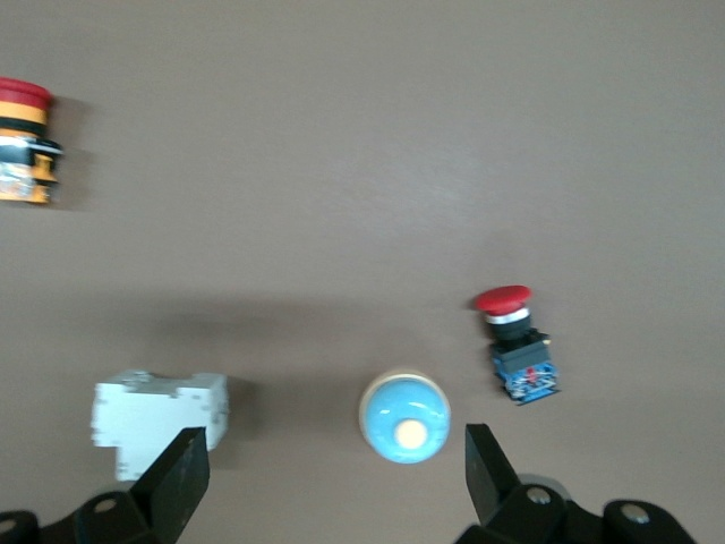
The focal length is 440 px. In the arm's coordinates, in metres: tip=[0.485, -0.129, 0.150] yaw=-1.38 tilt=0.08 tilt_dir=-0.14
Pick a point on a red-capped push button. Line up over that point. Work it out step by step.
Red-capped push button: at (502, 300)
Going straight down, the gripper lands at: (342, 345)
Gap right in the image ≈ 0.107 m
Gap up in the image ≈ 0.034 m
Image right, in the arm's axes = (cos(yaw), sin(yaw)) = (cos(-1.38), sin(-1.38)) = (0.190, -0.982)
Image up, in the arm's axes = (-sin(yaw), cos(yaw)) = (0.982, 0.190)
Move = gap right · image right + gap up · image up = 0.107 · (0.190, -0.982) + 0.034 · (0.982, 0.190) = (0.054, -0.099) m
Goal = tip + move = (0.485, -0.129) + (0.054, -0.099) = (0.539, -0.228) m
Distance to move = √(0.054² + (-0.099)²) = 0.113 m
Lined up already (within 0.02 m)? 0.113 ≥ 0.02, so no
